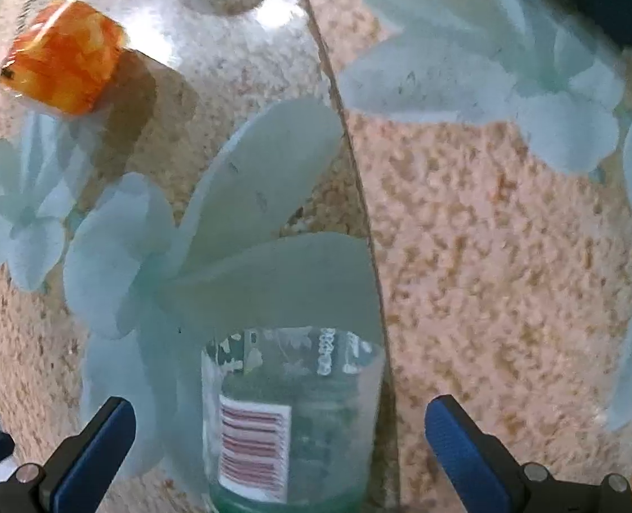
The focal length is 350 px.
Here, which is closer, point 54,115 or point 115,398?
point 115,398

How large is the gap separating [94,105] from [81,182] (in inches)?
1.94

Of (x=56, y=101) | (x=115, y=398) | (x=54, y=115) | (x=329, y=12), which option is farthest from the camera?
(x=54, y=115)

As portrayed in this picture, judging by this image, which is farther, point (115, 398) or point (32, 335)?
point (32, 335)

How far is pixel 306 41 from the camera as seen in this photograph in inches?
5.78

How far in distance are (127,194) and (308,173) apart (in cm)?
9.5

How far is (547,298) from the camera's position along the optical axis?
5.16 inches

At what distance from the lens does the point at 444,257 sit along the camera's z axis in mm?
138

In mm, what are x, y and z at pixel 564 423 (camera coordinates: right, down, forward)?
(131, 78, 127)

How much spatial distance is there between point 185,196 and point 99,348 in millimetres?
100

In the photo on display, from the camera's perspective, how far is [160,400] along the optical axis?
0.513ft

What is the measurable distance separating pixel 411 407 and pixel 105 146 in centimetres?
20.8

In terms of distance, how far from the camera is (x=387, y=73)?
0.142 metres

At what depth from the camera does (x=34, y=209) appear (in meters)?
0.171

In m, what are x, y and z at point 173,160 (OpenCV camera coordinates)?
(-0.068, -0.049, 0.155)

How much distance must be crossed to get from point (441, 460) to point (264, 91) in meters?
0.168

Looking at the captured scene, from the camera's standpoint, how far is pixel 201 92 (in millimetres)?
154

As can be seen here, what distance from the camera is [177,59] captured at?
0.156 meters

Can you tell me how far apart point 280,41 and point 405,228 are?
4.32 inches

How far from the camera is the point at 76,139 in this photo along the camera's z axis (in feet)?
0.543

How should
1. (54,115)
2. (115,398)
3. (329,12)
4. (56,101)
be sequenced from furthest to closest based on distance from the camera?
1. (54,115)
2. (329,12)
3. (56,101)
4. (115,398)

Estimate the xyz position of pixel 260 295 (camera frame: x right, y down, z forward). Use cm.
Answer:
(-2.4, 1.7, 14.9)

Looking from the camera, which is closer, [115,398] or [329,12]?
[115,398]
